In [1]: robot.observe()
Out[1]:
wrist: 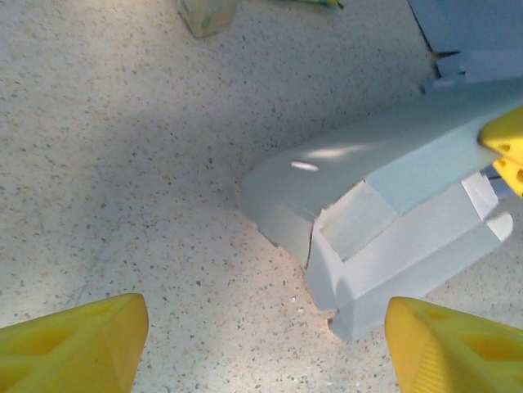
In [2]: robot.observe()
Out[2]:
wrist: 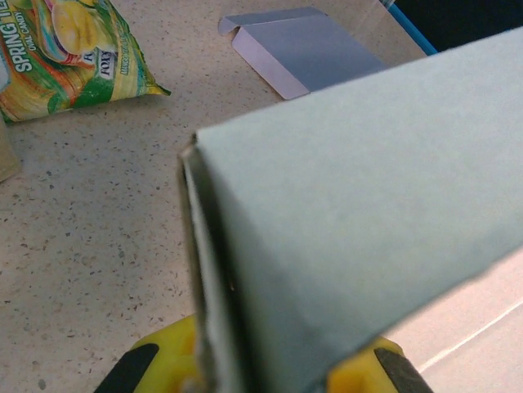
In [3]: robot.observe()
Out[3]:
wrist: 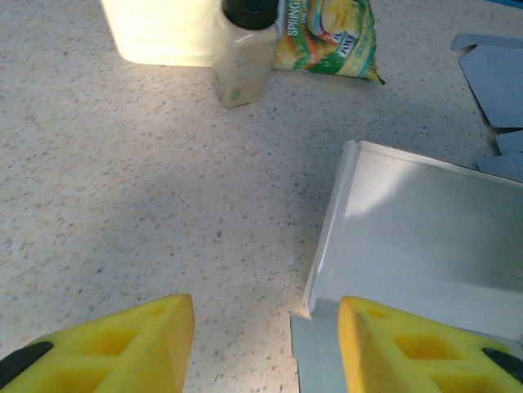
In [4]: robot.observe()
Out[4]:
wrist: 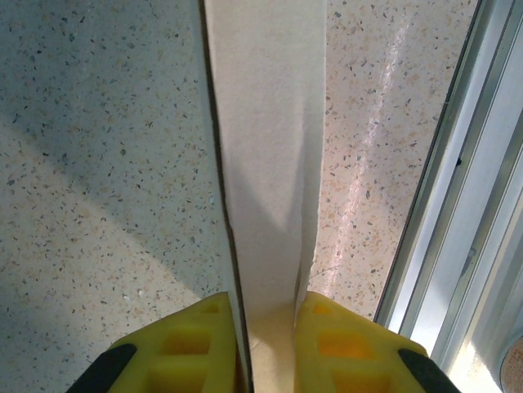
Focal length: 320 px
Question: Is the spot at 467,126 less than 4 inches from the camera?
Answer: No.

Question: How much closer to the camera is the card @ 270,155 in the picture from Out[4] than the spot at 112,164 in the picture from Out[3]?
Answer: 8.1 inches.

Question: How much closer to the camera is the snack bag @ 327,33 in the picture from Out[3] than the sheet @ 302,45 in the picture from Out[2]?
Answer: 4.3 inches.

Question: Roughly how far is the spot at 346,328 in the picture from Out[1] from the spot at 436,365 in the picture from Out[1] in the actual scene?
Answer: Roughly 9.2 inches.

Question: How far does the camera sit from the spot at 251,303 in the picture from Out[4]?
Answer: Roughly 2.8 inches.

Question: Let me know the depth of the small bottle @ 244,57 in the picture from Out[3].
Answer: Roughly 10.0 inches.

